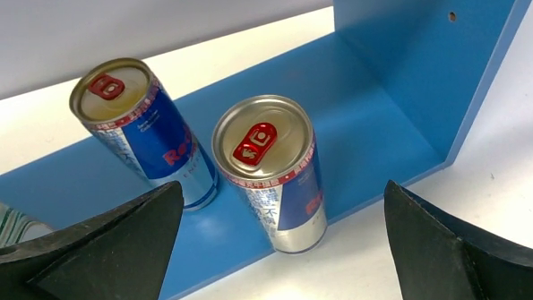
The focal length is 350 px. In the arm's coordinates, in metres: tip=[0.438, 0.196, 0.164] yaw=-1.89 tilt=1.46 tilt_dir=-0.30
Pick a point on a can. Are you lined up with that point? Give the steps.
Can: pixel (263, 143)
Going straight down, the gripper lands at: (321, 277)
Gap right in the picture ≈ -0.012 m
Gap up in the picture ≈ 0.033 m
Picture right, in the arm's axes = (cos(yaw), sin(yaw)) = (cos(-1.89), sin(-1.89)) = (-0.314, -0.949)
Picture up, in the arm's axes = (-sin(yaw), cos(yaw)) = (0.949, -0.314)
Move = gap right × picture right + gap up × picture up = -0.012 × (-0.314, -0.949) + 0.033 × (0.949, -0.314) = (0.035, 0.001) m
Target = tip + move = (0.438, 0.196) + (0.035, 0.001) = (0.473, 0.197) m
Length of the move = √(0.035² + 0.001²) = 0.035 m
Lined up (within 0.02 m)? 0.035 ≥ 0.02, so no
